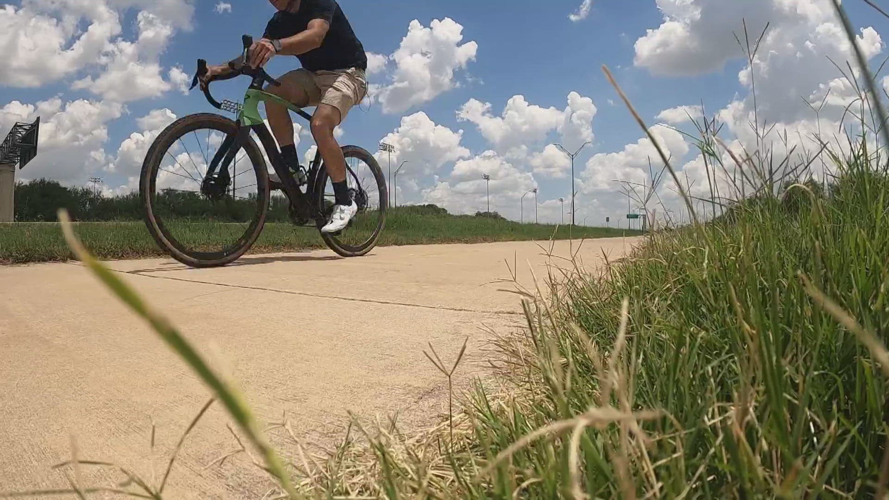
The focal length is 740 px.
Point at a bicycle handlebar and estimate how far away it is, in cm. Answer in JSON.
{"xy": [234, 74], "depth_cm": 343.1}
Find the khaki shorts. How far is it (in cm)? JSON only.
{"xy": [329, 87], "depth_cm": 365.9}
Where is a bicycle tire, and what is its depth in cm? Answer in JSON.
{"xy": [151, 186], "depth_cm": 326.7}
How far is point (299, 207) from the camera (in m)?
3.834
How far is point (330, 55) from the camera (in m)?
3.678
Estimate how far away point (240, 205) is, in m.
3.646
